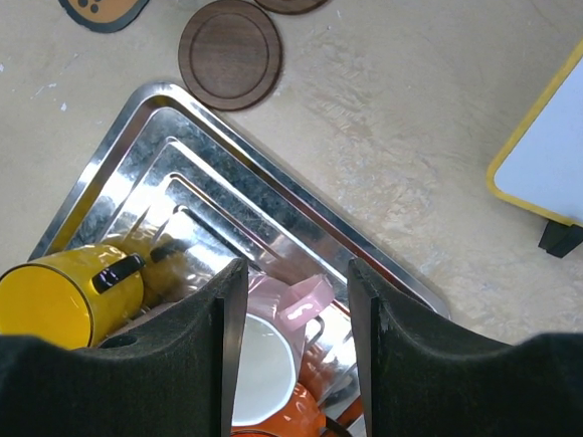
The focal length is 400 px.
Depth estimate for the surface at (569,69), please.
22.8 centimeters
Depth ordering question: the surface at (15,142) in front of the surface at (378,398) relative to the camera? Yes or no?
no
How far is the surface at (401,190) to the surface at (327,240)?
7.7 centimeters
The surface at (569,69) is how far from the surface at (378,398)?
23.9 centimeters
